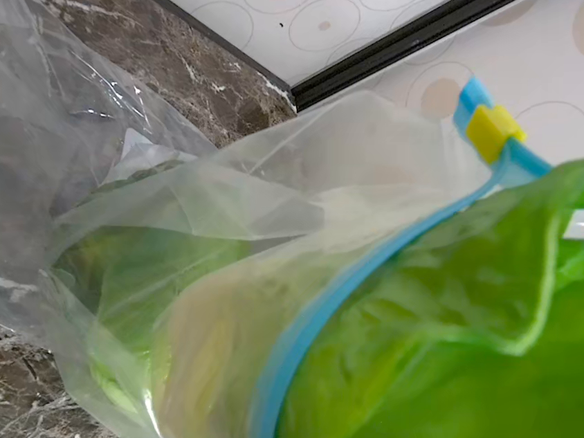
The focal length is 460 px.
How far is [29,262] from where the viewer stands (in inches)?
13.02

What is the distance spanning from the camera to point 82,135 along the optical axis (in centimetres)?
40.5

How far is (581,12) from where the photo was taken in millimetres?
645

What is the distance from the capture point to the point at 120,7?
1.622ft

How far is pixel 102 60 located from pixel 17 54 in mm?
84

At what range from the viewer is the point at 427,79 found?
2.437 ft

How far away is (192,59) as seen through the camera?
57.5cm

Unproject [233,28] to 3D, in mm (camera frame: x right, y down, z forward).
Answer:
(-84, -246, 678)

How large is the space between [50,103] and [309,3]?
400mm

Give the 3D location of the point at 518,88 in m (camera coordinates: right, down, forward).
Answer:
(0.307, -0.162, 0.671)

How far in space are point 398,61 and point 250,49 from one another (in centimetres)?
23.2

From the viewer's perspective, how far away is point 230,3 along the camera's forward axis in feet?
2.087

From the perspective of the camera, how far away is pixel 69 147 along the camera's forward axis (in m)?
0.389

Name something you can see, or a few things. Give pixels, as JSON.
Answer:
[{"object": "yellow slider", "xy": [492, 129]}]
